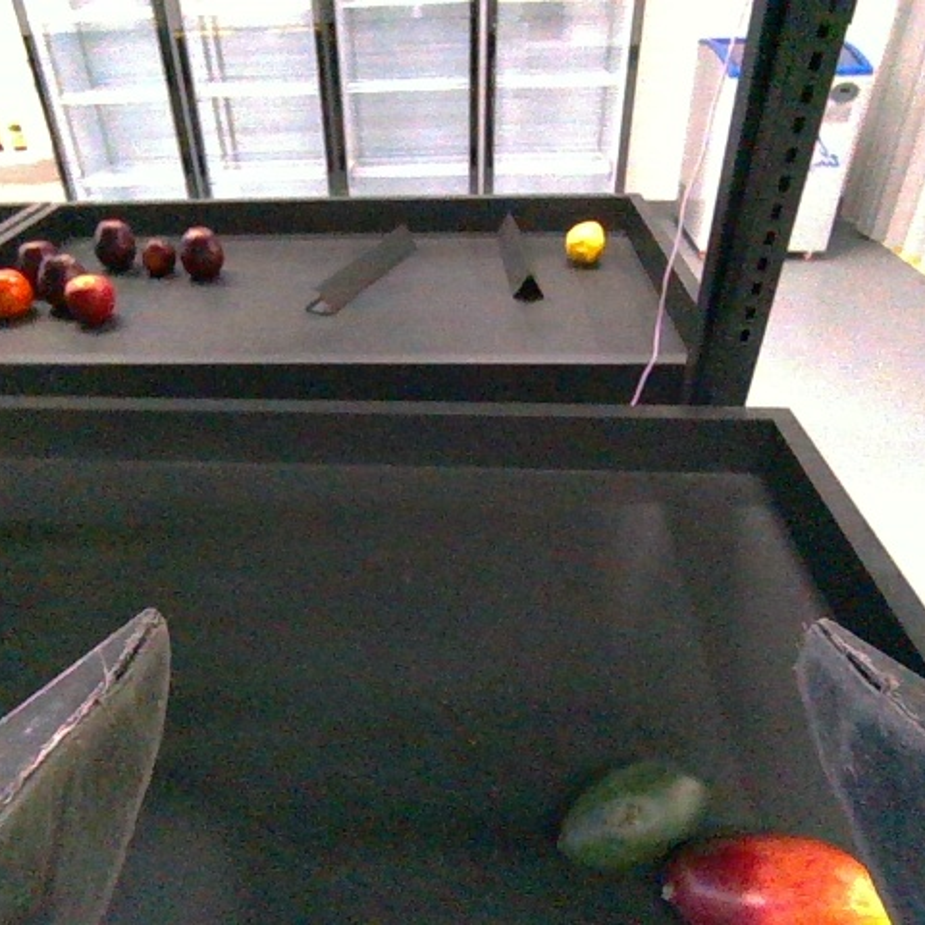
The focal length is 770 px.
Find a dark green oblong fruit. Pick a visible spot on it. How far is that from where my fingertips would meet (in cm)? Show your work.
Where the fingertips would meet: pixel (480, 644), depth ≈ 10.0 cm
Dark green oblong fruit: pixel (633, 814), depth ≈ 45.9 cm
Forward = object depth - fingertip depth = 45.9 - 10.0 = 35.9 cm
Right of the fingertips ≈ 12.0 cm
Down from the fingertips ≈ 18.3 cm
Total distance = √(forward² + right² + down²) = √(35.9² + 12.0² + 18.3²) = 42.0 cm
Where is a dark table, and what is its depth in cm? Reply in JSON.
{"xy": [440, 598], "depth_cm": 68.2}
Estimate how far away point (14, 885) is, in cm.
6.8
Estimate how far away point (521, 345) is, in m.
1.090
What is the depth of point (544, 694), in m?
0.589
